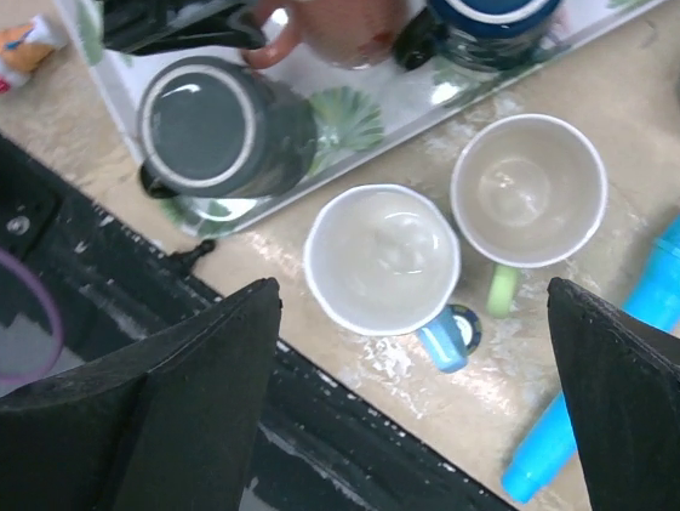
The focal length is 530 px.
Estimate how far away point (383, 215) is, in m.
0.288
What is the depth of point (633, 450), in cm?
9.0
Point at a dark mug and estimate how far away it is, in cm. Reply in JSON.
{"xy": [226, 121], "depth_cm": 30.3}
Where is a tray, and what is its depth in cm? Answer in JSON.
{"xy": [378, 104], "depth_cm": 37.8}
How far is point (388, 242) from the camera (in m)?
0.299
